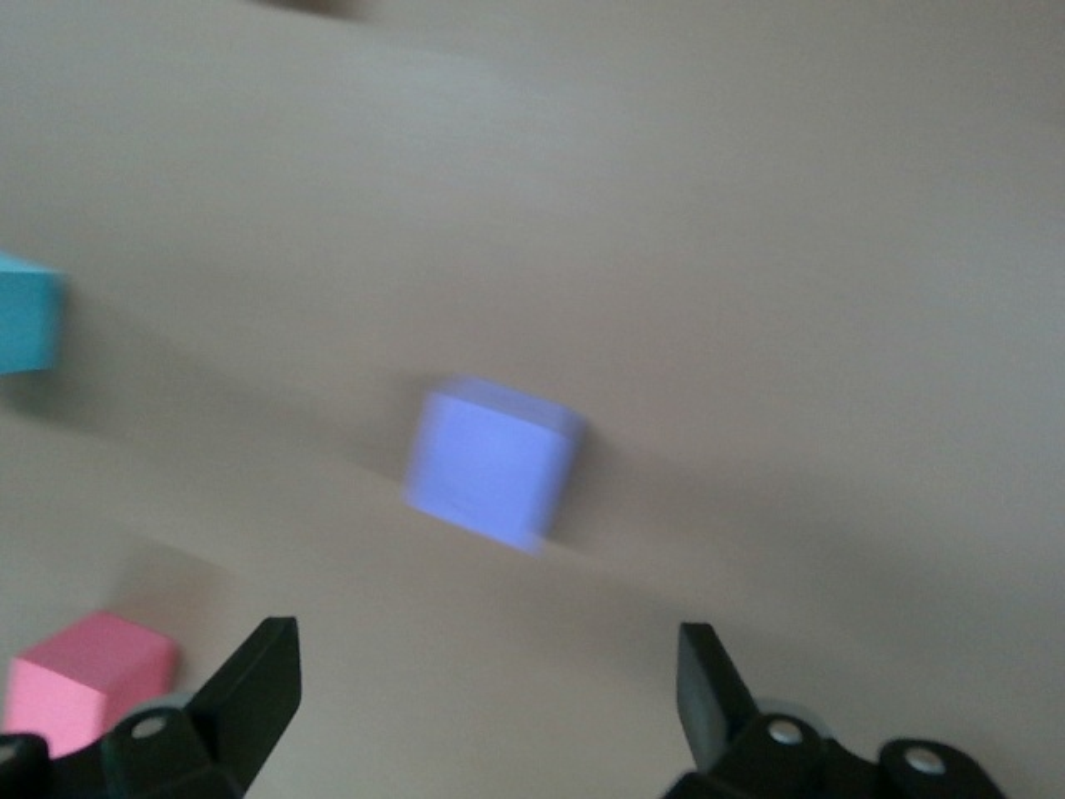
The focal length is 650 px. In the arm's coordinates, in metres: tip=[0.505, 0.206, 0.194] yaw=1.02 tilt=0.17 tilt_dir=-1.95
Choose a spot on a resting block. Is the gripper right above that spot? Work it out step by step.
Resting block: at (493, 445)
Going straight down, the gripper lands at: (575, 457)
Error right in the image ≈ -0.031 m
Error up in the image ≈ 0.020 m
Image right, in the arm's axes = (cos(yaw), sin(yaw)) = (cos(1.02), sin(1.02)) = (0.523, 0.852)
Image up, in the arm's axes = (-sin(yaw), cos(yaw)) = (-0.852, 0.523)
Move = error right × image right + error up × image up = -0.031 × (0.523, 0.852) + 0.020 × (-0.852, 0.523) = (-0.033, -0.016) m
Goal = tip + move = (0.505, 0.206) + (-0.033, -0.016) = (0.472, 0.190) m
Length of the move = √((-0.033)² + (-0.016)²) = 0.037 m
Lined up (within 0.02 m)? 0.037 ≥ 0.02, so no
